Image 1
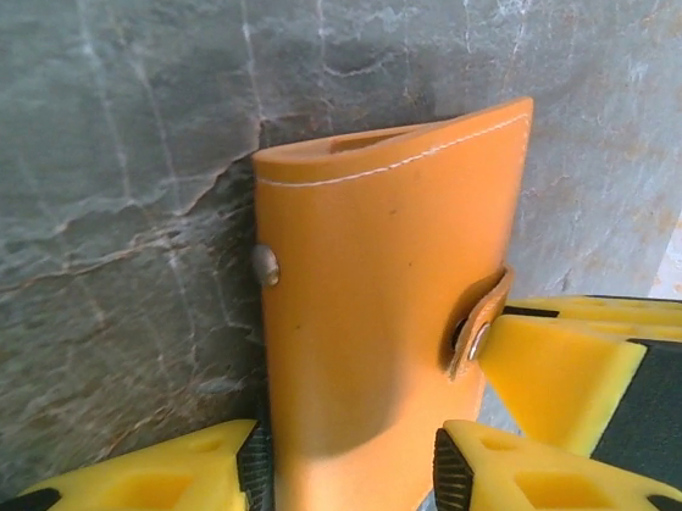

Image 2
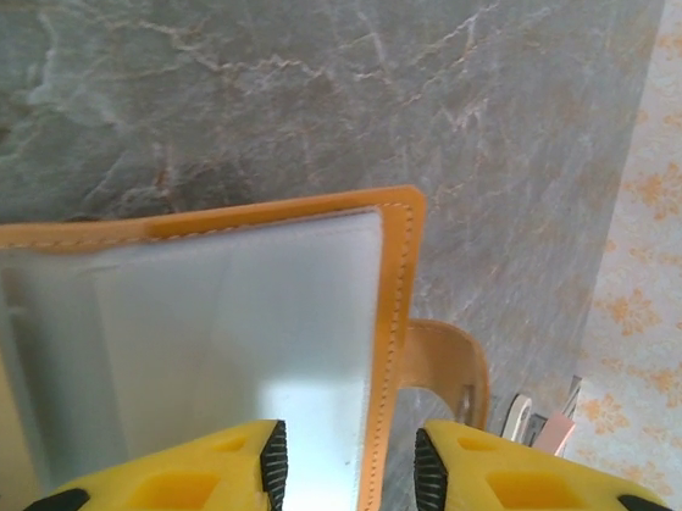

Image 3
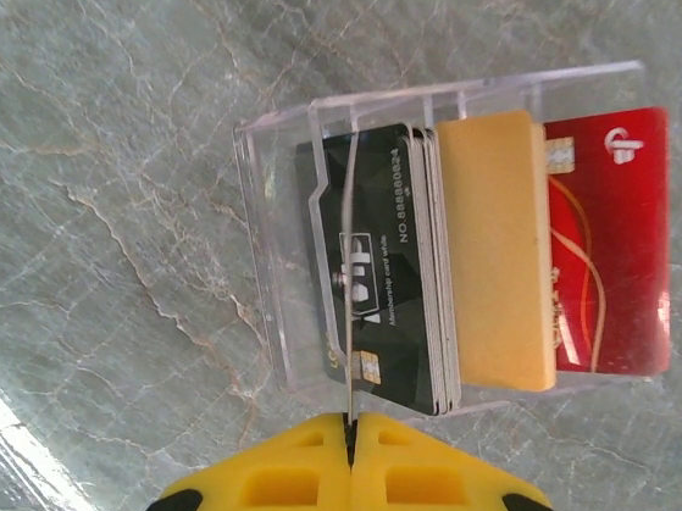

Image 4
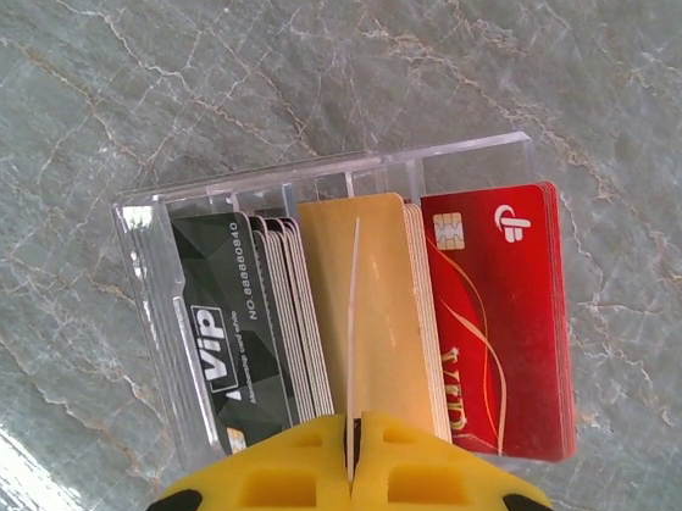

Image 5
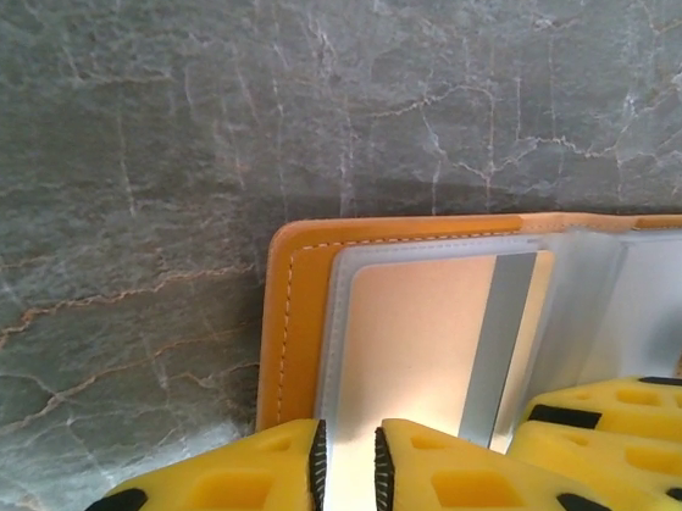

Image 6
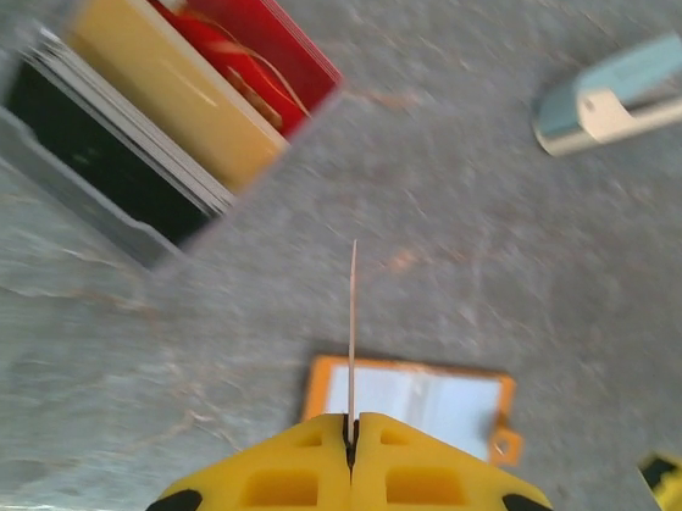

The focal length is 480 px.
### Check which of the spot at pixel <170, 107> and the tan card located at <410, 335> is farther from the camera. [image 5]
the tan card located at <410, 335>

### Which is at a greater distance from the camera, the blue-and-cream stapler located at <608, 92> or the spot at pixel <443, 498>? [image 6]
the blue-and-cream stapler located at <608, 92>

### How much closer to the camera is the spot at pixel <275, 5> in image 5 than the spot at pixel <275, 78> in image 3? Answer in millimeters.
100 millimetres

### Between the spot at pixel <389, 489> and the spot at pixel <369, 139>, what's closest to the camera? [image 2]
the spot at pixel <369, 139>

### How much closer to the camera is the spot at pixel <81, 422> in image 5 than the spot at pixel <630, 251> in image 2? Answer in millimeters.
431 millimetres

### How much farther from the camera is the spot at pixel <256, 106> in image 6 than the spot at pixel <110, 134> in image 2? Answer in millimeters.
135 millimetres

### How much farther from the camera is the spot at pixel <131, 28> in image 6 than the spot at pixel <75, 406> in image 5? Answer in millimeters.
103 millimetres

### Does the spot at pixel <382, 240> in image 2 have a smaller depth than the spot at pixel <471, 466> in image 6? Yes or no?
no

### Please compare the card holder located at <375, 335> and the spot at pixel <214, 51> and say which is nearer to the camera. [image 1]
the spot at pixel <214, 51>

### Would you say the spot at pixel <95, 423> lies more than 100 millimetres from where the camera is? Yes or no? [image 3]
yes

